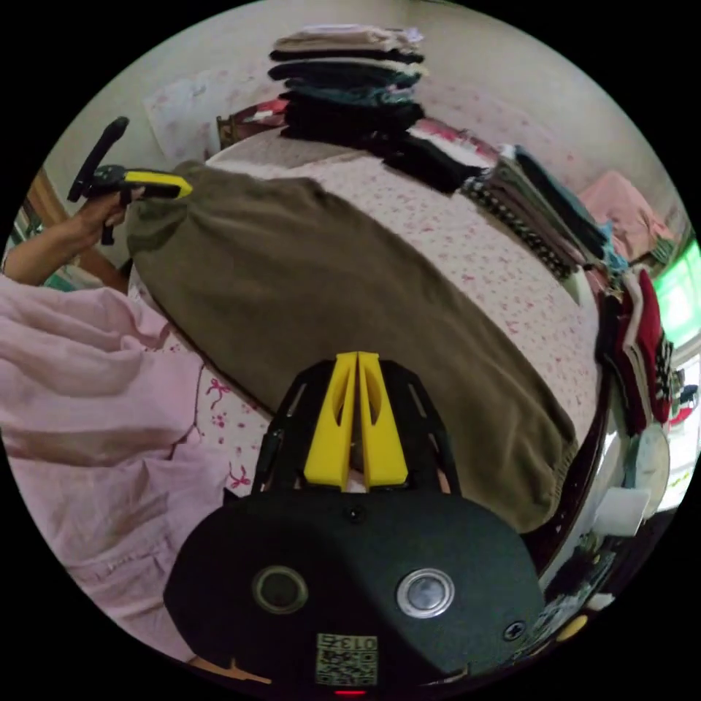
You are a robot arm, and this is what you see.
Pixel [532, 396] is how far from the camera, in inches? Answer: Approximately 8.9 in
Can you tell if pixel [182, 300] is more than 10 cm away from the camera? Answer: Yes
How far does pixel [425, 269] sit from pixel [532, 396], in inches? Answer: Approximately 9.6 in
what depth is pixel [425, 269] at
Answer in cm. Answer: Approximately 25.7 cm
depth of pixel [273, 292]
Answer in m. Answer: Approximately 0.231 m
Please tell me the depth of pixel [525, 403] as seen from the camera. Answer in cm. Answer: Approximately 21.6 cm
